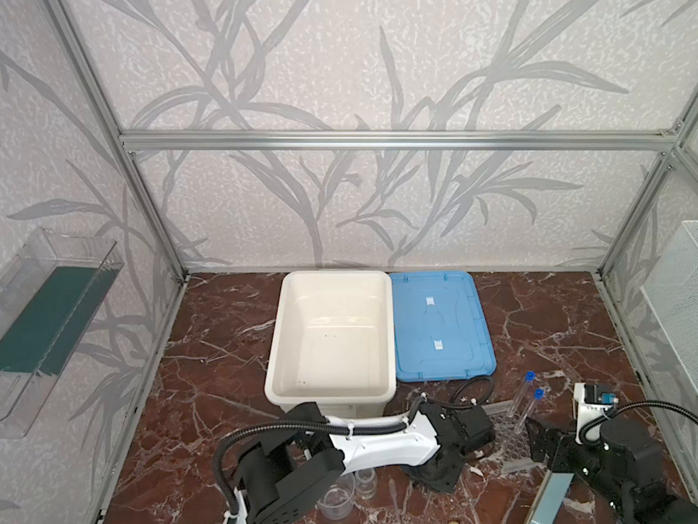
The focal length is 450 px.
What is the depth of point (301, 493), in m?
0.474
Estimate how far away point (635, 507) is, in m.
0.556
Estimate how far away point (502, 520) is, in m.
0.830
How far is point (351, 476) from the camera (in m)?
0.786
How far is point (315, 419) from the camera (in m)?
0.515
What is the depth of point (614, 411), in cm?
63.5
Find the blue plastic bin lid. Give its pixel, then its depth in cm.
(452, 341), 108.0 cm
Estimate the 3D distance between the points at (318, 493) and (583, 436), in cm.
40.3
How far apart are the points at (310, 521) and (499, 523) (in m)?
0.349
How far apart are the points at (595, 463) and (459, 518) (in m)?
0.302
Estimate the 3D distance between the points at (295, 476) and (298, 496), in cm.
2.1
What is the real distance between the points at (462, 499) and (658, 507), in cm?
37.4
